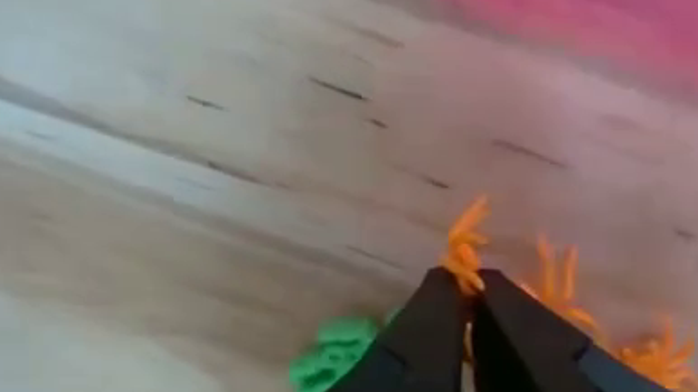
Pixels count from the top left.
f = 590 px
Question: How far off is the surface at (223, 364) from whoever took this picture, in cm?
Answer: Approximately 14.6 cm

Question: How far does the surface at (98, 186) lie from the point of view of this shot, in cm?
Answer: Approximately 14.3 cm

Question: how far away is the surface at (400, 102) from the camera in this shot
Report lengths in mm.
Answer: Approximately 130 mm

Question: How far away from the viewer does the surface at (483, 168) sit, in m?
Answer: Approximately 0.129 m

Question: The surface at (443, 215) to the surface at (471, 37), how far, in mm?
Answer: Approximately 40 mm

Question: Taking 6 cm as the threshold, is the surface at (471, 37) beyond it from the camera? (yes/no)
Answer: Yes

